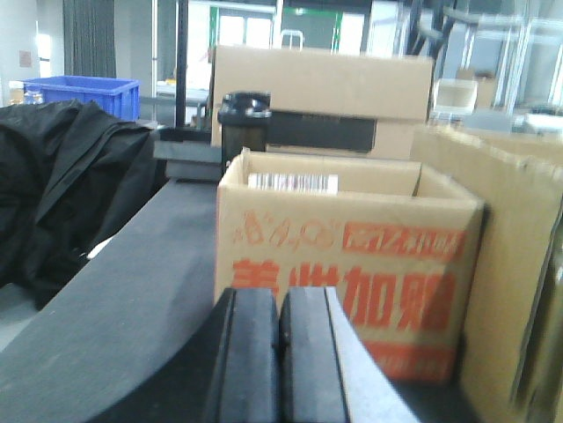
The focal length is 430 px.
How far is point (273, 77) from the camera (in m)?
0.86
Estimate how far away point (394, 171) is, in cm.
44.7
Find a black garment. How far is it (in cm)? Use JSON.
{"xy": [76, 165], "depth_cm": 104.1}
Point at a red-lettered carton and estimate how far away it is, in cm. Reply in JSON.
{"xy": [390, 237], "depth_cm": 31.7}
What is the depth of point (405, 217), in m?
0.31
